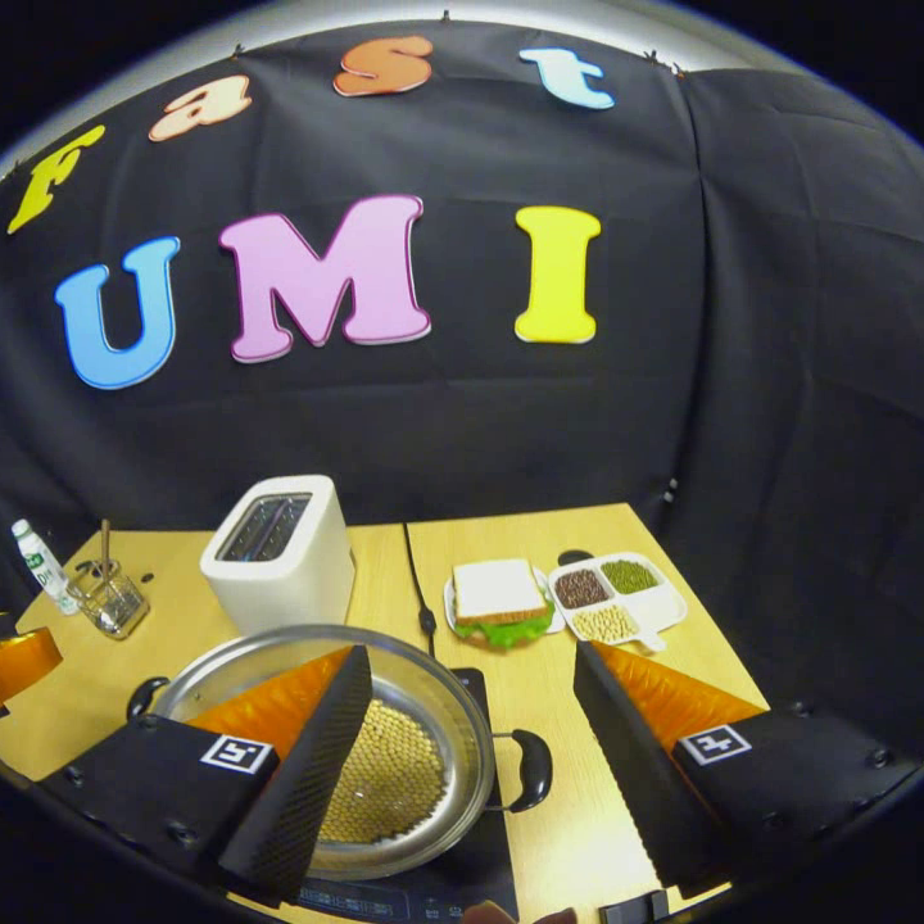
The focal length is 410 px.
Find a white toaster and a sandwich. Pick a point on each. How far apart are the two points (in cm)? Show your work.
White toaster: at (279, 569), depth ~ 37.0 cm
Sandwich: at (501, 605), depth ~ 44.1 cm
Gap in the image plane ~ 23.2 cm
Depth gap = 44.1 - 37.0 = 7.1 cm
Straight-line distance = sqrt(gap in the image plane**2 + depth gap**2) = sqrt(23.2**2 + 7.1**2) = 24.3 cm
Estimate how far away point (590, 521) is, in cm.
66.9
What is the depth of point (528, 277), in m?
0.673
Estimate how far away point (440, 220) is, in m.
0.605
